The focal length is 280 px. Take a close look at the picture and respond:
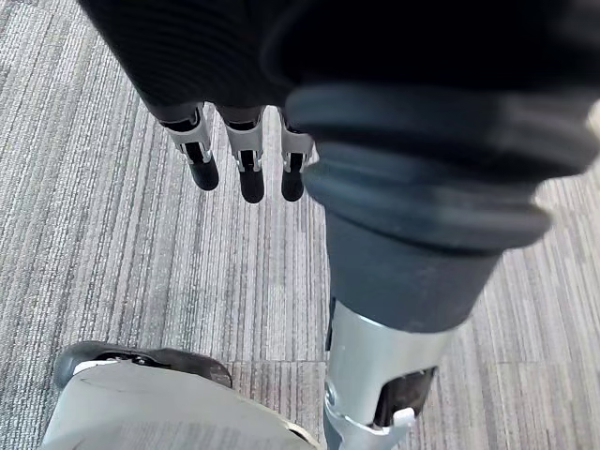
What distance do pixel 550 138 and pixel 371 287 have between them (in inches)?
1.78

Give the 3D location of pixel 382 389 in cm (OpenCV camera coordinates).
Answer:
(2.1, 4.3, 7.9)

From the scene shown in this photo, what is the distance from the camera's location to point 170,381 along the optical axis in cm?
22.4

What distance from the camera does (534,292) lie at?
683 millimetres

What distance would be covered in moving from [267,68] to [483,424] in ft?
2.28

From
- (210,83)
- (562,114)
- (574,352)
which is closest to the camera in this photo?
(562,114)

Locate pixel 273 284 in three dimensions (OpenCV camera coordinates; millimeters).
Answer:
(-53, 80, 450)

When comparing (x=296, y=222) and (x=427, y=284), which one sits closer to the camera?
(x=427, y=284)

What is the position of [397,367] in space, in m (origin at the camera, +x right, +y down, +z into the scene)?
(0.024, 0.035, 0.075)

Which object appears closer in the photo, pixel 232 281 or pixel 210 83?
pixel 210 83

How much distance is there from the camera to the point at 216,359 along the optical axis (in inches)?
15.80

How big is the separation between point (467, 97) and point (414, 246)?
2.9 centimetres

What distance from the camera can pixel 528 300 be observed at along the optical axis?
2.184 ft

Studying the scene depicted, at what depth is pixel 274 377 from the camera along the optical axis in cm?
41.7

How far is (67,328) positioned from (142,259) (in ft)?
0.39

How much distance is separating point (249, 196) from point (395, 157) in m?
0.15

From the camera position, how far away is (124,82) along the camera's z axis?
1.488 ft

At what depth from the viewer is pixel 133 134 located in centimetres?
44.0

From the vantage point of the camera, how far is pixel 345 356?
8.0 centimetres

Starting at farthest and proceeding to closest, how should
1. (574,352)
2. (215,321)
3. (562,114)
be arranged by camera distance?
(574,352), (215,321), (562,114)

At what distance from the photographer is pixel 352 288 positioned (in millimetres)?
73

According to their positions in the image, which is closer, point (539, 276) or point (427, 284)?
point (427, 284)

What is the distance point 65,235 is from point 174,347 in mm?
209
